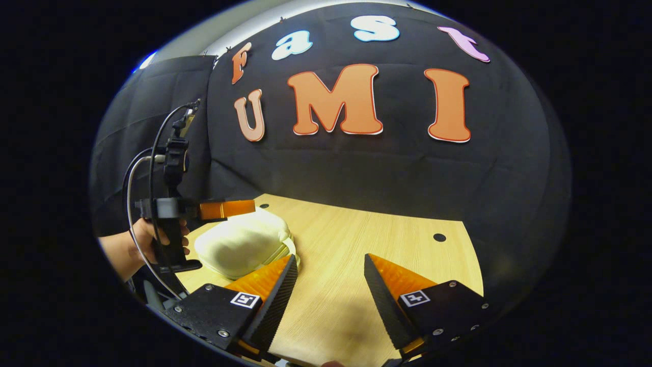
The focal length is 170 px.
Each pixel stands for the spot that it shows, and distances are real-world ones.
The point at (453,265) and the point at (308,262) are 47 centimeters apart.
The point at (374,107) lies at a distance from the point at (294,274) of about 56 centimeters.
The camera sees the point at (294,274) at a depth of 14 centimeters.
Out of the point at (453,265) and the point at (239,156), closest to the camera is the point at (453,265).
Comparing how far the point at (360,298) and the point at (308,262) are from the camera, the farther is the point at (308,262).
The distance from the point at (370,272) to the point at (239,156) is 104 centimeters.
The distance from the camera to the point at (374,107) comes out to 48 centimeters.
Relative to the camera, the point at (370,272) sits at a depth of 13 centimeters.
